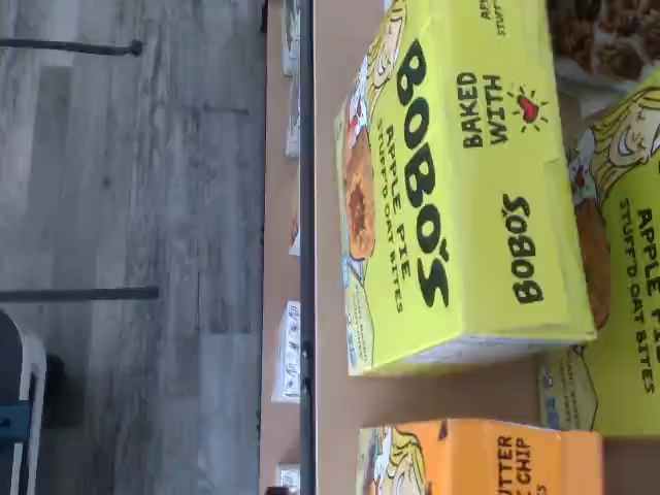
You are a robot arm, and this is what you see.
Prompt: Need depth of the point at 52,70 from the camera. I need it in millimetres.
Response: 1175 millimetres

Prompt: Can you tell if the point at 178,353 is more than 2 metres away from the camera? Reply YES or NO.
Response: NO

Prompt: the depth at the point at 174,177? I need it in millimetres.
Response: 1138 millimetres

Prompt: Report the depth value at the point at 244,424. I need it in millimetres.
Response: 1017 millimetres

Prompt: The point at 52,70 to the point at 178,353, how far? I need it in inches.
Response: 23.3 inches

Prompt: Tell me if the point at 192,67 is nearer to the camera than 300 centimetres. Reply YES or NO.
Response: YES

